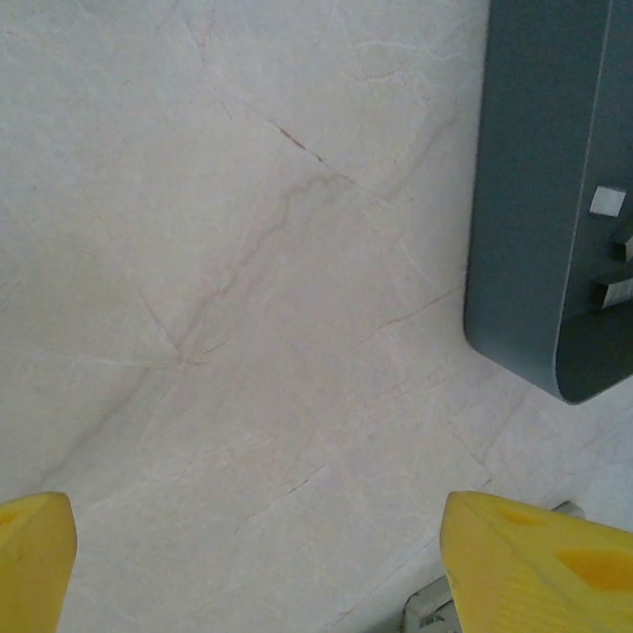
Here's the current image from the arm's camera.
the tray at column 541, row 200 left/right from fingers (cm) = right 9.2
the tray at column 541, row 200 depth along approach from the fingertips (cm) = 9.9
